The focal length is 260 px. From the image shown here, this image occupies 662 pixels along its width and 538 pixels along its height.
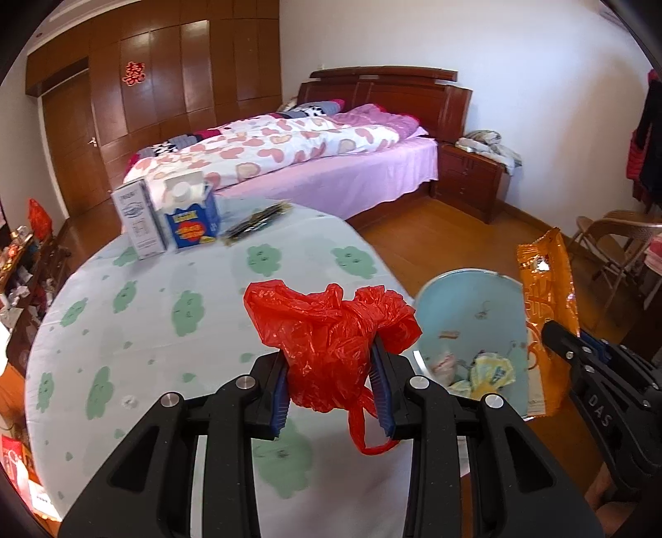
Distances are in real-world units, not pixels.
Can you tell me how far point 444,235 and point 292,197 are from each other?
38.34 inches

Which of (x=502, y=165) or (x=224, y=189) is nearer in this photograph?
(x=224, y=189)

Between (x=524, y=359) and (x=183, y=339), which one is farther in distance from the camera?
(x=524, y=359)

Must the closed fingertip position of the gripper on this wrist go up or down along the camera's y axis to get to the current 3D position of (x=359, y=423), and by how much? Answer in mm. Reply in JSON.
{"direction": "down", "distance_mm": 33}

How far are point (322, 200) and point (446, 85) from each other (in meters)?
1.463

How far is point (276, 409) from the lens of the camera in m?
0.068

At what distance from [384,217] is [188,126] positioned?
2.756 m

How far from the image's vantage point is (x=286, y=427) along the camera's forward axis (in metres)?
0.162

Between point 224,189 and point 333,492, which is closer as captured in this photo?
point 333,492

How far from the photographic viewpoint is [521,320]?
29.5 cm

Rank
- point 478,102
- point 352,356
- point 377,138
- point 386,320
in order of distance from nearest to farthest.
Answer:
point 352,356
point 386,320
point 377,138
point 478,102

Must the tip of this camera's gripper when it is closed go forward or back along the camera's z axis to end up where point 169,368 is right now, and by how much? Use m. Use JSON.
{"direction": "forward", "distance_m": 0.071}

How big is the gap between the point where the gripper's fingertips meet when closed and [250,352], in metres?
0.125

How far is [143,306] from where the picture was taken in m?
0.263

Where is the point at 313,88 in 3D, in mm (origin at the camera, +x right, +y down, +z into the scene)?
(-209, -2125, 2394)

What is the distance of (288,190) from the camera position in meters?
1.013

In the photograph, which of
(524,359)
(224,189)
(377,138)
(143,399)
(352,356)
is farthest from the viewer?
(377,138)

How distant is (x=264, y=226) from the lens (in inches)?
15.02

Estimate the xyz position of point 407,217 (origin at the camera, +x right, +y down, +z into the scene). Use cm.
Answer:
(50.5, -36.5, 162.6)

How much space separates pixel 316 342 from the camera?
0.308 ft

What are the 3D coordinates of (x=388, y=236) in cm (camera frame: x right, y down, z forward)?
(33.4, -21.1, 145.9)

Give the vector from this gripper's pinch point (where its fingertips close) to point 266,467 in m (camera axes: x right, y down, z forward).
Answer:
(-0.045, 0.102, 0.006)

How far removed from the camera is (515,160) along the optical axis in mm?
1392

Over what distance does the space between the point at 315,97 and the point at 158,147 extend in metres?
1.793

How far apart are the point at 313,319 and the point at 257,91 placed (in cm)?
386.8

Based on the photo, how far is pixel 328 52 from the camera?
2.161 metres

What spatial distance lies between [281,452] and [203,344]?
136 mm
